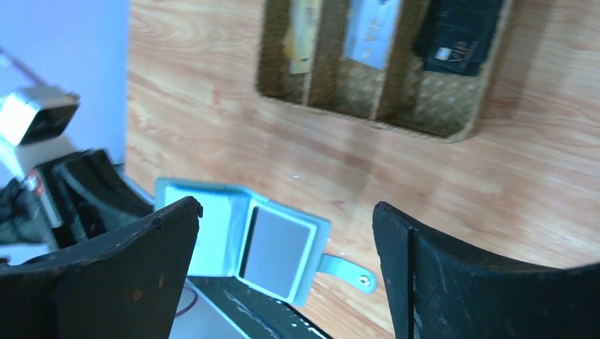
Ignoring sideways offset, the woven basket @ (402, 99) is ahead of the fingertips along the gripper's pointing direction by 7.6 inches.
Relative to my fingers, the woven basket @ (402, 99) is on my right.
